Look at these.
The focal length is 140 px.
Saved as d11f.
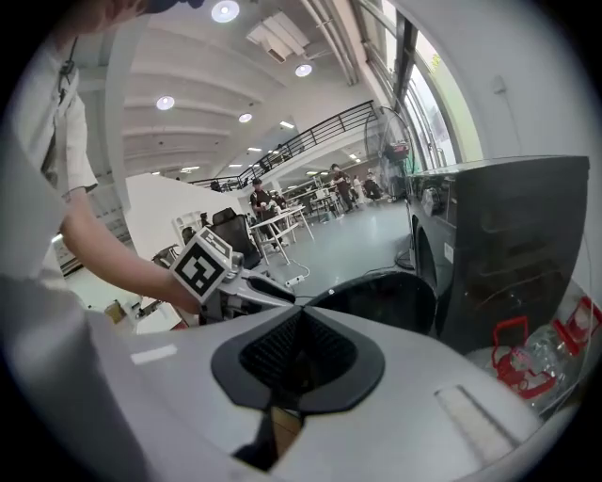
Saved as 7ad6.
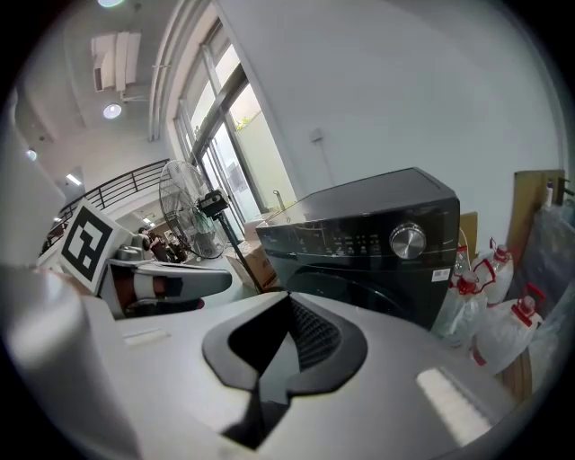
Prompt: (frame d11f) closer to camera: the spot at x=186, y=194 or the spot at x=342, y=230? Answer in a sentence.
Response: In the depth comparison of the spot at x=186, y=194 and the spot at x=342, y=230, the closer one is the spot at x=342, y=230.

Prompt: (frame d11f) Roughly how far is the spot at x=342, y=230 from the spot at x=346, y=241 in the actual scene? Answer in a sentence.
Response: The segment joining the spot at x=342, y=230 and the spot at x=346, y=241 has a length of 0.59 m.

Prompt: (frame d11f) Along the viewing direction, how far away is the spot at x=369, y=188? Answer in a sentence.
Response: The camera is separated from the spot at x=369, y=188 by 4.29 m.

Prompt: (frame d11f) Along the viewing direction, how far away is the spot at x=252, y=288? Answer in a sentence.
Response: Relative to the camera, the spot at x=252, y=288 sits at a depth of 0.21 m.

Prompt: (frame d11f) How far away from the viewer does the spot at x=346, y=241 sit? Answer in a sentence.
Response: Relative to the camera, the spot at x=346, y=241 sits at a depth of 2.33 m.

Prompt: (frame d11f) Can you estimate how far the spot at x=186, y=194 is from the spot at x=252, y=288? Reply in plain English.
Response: Straight-line distance, the spot at x=252, y=288 to the spot at x=186, y=194: 4.86 m.

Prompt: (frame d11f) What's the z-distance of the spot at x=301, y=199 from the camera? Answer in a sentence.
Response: The camera sees the spot at x=301, y=199 at a depth of 4.46 m.

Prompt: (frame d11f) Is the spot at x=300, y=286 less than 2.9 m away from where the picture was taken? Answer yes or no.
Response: yes

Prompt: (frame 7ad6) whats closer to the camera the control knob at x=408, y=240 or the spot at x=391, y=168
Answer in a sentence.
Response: Between the control knob at x=408, y=240 and the spot at x=391, y=168, the lens is nearest to the control knob at x=408, y=240.

